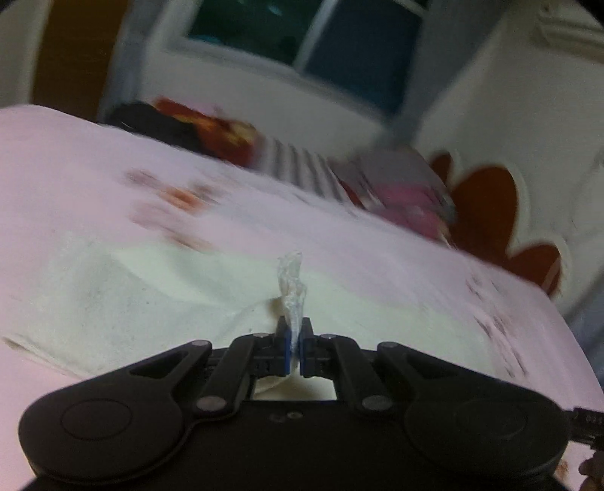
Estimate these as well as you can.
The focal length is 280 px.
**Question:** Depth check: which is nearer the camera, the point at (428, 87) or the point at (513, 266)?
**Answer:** Out of the point at (428, 87) and the point at (513, 266), closest to the camera is the point at (513, 266).

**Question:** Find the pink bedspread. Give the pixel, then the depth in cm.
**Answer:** (396, 271), 41.6 cm

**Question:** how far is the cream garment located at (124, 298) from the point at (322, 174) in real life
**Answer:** Measured point to point, the point at (322, 174) and the cream garment located at (124, 298) are 145.8 cm apart.

